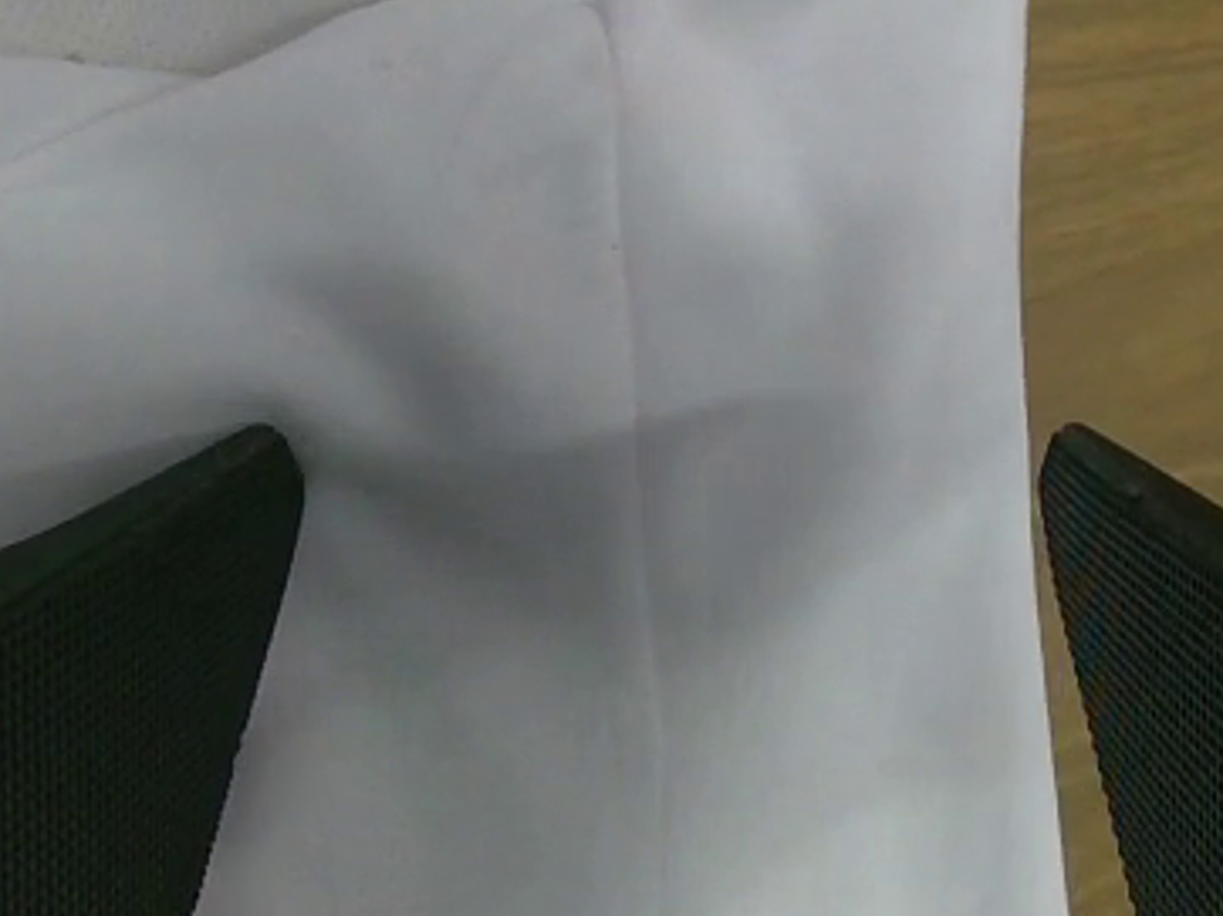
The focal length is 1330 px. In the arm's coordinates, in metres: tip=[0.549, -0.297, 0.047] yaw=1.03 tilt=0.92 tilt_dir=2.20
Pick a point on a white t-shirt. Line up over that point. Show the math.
White t-shirt: at (478, 76)
Going straight down, the gripper lands at: (604, 432)
Error right in the picture ~ -0.017 m
Error up in the picture ~ 0.042 m
Picture right, in the arm's axes = (cos(yaw), sin(yaw)) = (cos(1.03), sin(1.03)) = (0.515, 0.857)
Picture up, in the arm's axes = (-sin(yaw), cos(yaw)) = (-0.857, 0.515)
Move = error right * picture right + error up * picture up = -0.017 * (0.515, 0.857) + 0.042 * (-0.857, 0.515) = (-0.045, 0.007) m
Target = tip + move = (0.549, -0.297) + (-0.045, 0.007) = (0.504, -0.290) m
Length of the move = sqrt((-0.045)**2 + 0.007**2) = 0.046 m
Already lined up (within 0.02 m)? 0.046 >= 0.02, so no
